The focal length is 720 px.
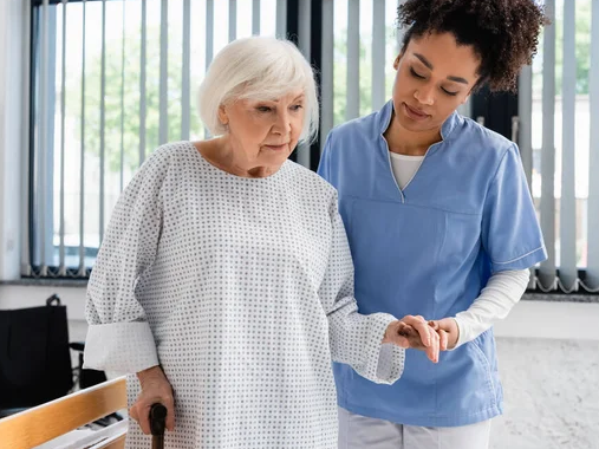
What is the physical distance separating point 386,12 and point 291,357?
2456 millimetres

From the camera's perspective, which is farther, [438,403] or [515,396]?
[515,396]

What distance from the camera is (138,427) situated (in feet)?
3.85

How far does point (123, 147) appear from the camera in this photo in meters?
3.57

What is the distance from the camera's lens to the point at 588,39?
10.0 feet

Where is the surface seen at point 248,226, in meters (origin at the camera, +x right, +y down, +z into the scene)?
(-0.08, 0.00, 1.16)

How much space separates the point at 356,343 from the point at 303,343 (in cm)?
13

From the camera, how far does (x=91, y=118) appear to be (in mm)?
3627

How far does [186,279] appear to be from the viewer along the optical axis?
113 centimetres

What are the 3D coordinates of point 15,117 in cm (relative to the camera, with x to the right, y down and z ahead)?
(-147, -55, 371)

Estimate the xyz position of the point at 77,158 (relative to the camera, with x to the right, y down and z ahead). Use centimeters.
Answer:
(-114, -34, 367)

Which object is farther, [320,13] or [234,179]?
[320,13]

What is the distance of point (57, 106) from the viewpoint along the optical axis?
3.70 m

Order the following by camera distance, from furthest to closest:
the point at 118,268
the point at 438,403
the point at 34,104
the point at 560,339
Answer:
the point at 34,104
the point at 560,339
the point at 438,403
the point at 118,268

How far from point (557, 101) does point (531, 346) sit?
3.46 ft

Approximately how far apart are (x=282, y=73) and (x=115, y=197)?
2.66 m

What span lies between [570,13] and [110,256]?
8.45 ft

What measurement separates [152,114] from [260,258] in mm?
2570

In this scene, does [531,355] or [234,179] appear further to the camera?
[531,355]

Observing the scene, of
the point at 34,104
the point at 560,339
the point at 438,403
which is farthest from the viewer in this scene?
the point at 34,104

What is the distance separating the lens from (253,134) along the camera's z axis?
1157mm

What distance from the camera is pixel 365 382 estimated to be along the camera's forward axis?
1426 mm

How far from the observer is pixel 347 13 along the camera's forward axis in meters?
3.32
